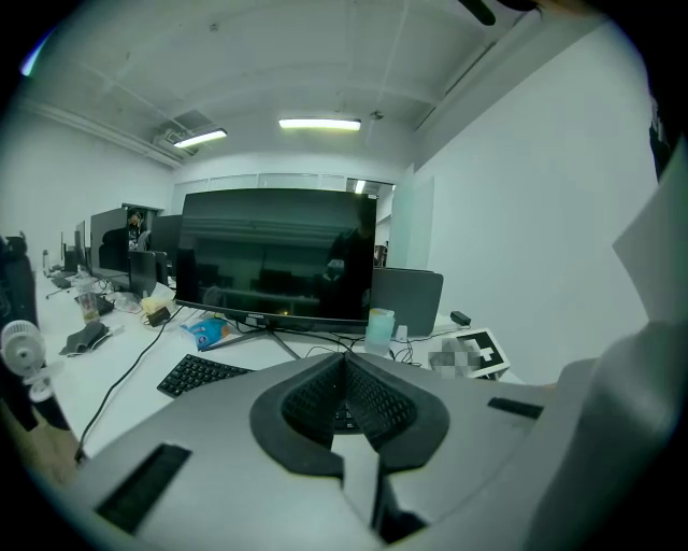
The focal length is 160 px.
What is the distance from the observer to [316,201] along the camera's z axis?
51.9 cm

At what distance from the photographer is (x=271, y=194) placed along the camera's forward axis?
0.506m

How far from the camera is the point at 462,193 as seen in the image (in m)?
1.813

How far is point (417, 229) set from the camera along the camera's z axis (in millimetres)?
2957

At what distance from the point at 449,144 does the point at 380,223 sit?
8.262 ft

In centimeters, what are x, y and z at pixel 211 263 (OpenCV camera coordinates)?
(-50.3, -4.4, 50.8)

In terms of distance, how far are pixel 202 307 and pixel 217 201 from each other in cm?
41.5

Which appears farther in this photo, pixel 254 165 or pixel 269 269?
pixel 254 165

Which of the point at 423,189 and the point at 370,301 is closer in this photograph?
the point at 370,301

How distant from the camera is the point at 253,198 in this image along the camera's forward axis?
50.2 centimetres

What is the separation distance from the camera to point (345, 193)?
52.3 cm

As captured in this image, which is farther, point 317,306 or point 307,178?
point 307,178

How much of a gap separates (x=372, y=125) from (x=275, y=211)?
3643 mm

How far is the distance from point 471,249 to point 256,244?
7.255ft

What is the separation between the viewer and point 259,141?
10.503ft

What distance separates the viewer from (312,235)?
52.7 cm

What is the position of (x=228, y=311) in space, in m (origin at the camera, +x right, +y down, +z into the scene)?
(-0.443, 0.139, 0.531)

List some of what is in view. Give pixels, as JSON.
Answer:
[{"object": "keyboard", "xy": [199, 373]}]
